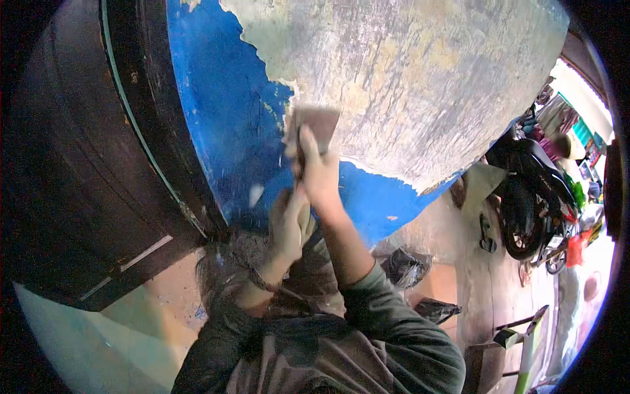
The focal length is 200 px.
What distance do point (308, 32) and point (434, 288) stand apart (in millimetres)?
1130

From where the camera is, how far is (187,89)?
0.259 meters

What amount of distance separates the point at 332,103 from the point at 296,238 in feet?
0.699

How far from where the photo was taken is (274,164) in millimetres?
401

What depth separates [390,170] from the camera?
39.4 centimetres

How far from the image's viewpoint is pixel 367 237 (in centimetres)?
67.8

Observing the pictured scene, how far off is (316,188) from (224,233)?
0.393m

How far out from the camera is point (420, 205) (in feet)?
1.581

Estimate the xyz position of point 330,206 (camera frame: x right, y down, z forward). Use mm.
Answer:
(28, 22, 286)

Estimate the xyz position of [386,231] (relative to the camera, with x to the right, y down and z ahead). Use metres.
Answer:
(0.251, 0.137, 0.631)

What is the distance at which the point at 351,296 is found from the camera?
32.7 centimetres

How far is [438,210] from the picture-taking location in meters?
1.033

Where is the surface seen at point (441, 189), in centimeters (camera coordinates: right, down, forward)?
(31.0, -0.1, 40.5)

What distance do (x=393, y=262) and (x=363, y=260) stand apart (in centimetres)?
53.7

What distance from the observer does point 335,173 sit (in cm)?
29.5

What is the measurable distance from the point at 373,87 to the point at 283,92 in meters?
0.135

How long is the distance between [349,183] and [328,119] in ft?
0.626

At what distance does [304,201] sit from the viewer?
11.70 inches
